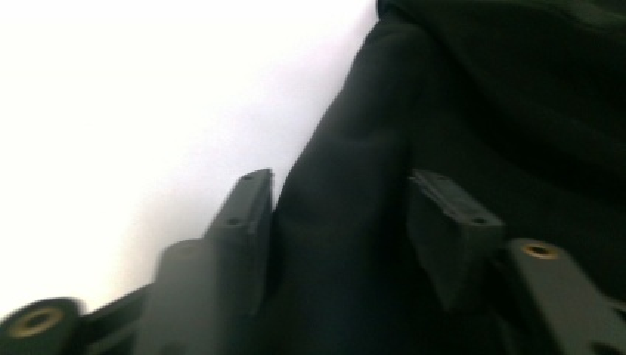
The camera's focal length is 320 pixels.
Query: Checking: how far is the surface at (445, 207) from the surface at (437, 28) in centimetres? Just the number.
Result: 15.4
Query: What is the depth value of the surface at (176, 45) in centimetres? Just the number.
Result: 17.3
Query: For the surface at (578, 250) and the surface at (445, 207), which is farther from the camera?
Result: surface at (578, 250)
Query: From the camera's viewpoint, is the surface at (498, 292) closer in than the surface at (411, 224)? Reply YES or NO.
Result: YES
Query: Please tell me the depth of the surface at (245, 230) as seen from the camera. (in centimetres) Just the number.
Result: 7.2
Query: Check whether the distance from the camera to the surface at (437, 28) exceeds 12 centimeters. Reply YES or NO.
Result: YES
Query: Let me check the distance from the surface at (411, 224) to the surface at (578, 250). (in centimetres) Just the number.
Result: 8.8
Query: Measure how far the surface at (176, 45) and the surface at (245, 230) are from each other. (in centimetres) Just the number.
Result: 14.4
